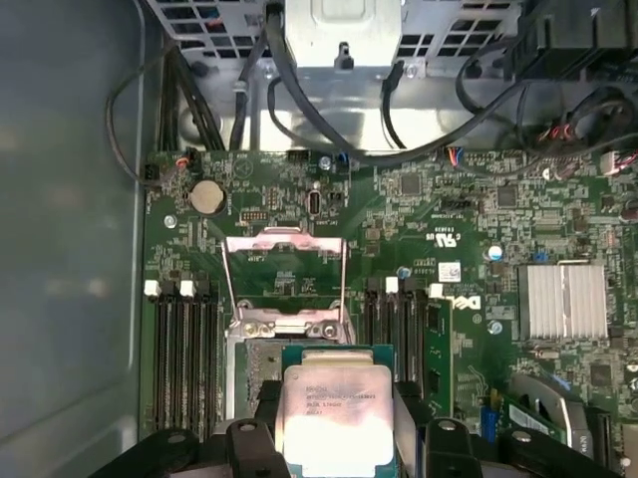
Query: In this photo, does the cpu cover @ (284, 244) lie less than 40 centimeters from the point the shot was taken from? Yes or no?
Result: Yes
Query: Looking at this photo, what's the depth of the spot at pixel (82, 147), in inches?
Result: About 7.3 inches.
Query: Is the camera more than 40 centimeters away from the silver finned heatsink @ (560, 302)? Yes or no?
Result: No
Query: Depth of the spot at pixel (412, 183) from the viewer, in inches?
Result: 9.5 inches.
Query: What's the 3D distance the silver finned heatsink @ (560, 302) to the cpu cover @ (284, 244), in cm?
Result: About 16.1 centimeters, straight-line.
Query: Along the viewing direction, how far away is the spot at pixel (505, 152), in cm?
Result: Close to 24.0 centimeters.
